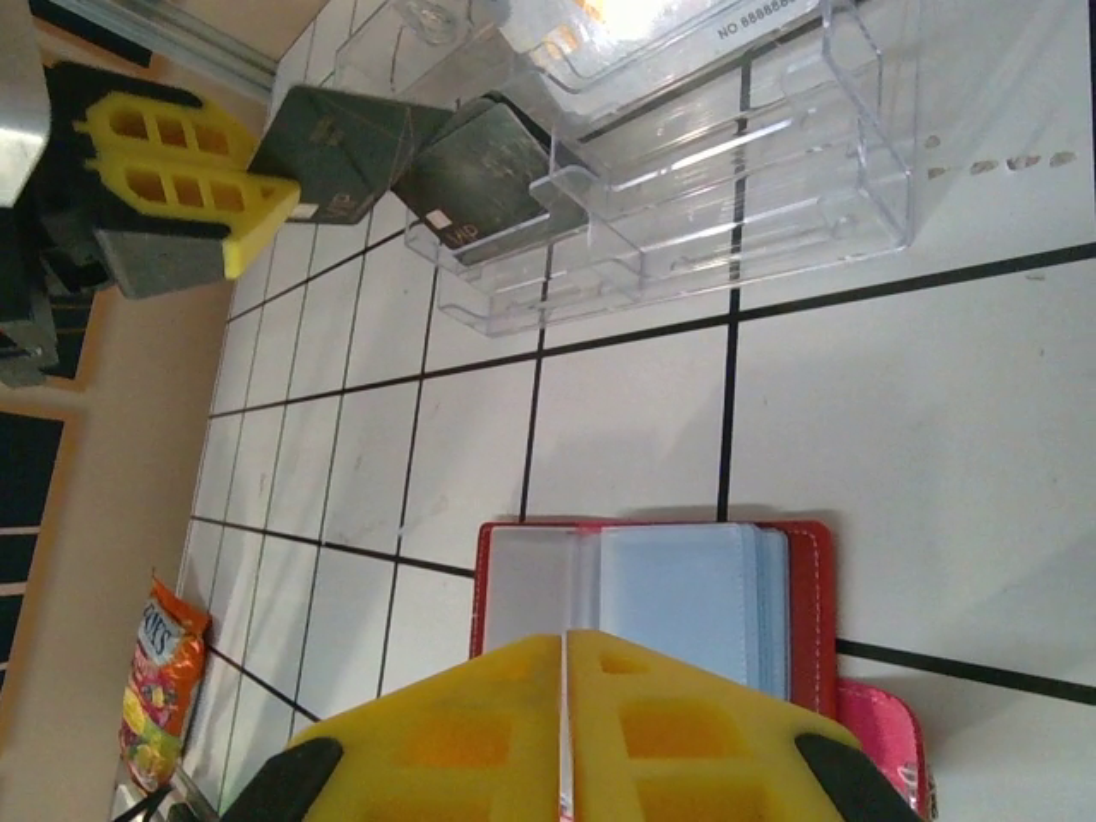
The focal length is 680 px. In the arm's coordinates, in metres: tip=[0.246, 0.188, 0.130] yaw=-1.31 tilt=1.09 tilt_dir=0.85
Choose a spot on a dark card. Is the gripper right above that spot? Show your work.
Dark card: pixel (345, 144)
Spot straight below the gripper: (912, 664)
Gap right in the picture ≈ -0.098 m
Gap up in the picture ≈ 0.161 m
Picture right, in the arm's axes = (cos(yaw), sin(yaw)) = (cos(-1.31), sin(-1.31)) = (0.258, -0.966)
Picture up, in the arm's axes = (-sin(yaw), cos(yaw)) = (0.966, 0.258)
Move = gap right · picture right + gap up · picture up = -0.098 · (0.258, -0.966) + 0.161 · (0.966, 0.258) = (0.130, 0.136) m
New position = tip + move = (0.246, 0.188) + (0.130, 0.136) = (0.376, 0.324) m
Distance to move = √(0.130² + 0.136²) = 0.188 m
Lined up (within 0.02 m)? 0.188 ≥ 0.02, so no
